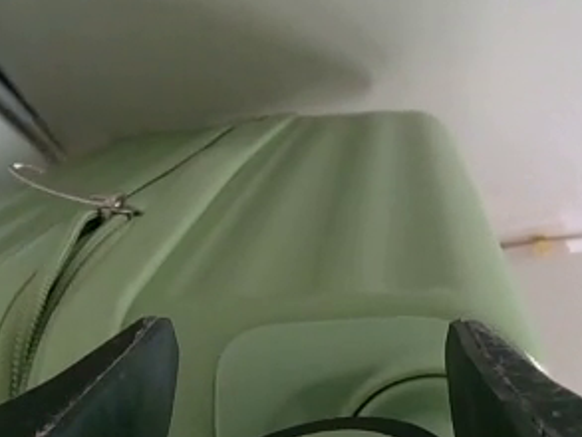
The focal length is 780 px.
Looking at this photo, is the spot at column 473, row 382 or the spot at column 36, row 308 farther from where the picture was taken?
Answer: The spot at column 36, row 308.
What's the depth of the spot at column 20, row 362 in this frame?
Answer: About 18.3 cm.
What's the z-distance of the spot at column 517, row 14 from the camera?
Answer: About 46.1 cm.
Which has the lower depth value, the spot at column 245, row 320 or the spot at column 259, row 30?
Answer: The spot at column 245, row 320.
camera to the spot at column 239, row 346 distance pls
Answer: About 17.9 cm.
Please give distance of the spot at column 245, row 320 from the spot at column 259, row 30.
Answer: About 30.1 cm.
